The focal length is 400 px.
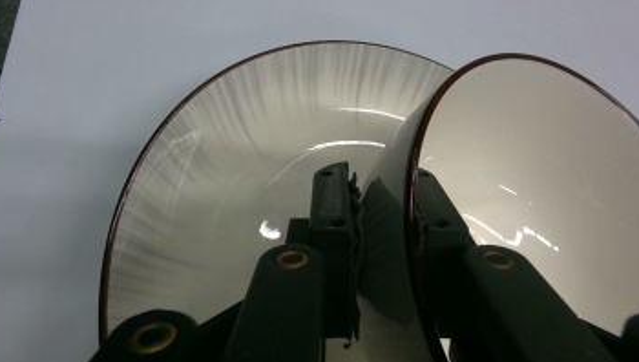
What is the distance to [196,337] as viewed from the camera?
2.45 inches

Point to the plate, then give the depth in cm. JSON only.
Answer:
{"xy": [240, 165], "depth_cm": 13.8}

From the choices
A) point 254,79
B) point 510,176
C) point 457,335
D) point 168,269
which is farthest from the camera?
point 510,176

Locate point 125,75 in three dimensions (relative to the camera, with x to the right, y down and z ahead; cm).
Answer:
(-7.2, -3.9, 14.8)

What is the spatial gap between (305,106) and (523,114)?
3.54 inches

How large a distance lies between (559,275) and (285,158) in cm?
13.7

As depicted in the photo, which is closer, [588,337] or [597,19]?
[588,337]

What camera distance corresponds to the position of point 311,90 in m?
0.151

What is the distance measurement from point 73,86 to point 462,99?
13.8cm

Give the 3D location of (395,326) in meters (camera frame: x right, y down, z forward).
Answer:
(0.015, 0.029, 0.079)

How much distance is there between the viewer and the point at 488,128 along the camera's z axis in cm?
16.5

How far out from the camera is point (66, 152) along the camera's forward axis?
130mm

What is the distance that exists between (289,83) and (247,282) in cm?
7.2

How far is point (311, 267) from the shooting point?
70 mm

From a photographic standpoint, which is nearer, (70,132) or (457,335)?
(457,335)

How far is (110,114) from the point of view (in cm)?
14.0

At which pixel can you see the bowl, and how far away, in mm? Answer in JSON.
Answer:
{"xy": [550, 203], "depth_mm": 176}

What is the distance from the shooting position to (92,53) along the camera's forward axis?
0.147 m

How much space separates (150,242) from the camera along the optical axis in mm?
108
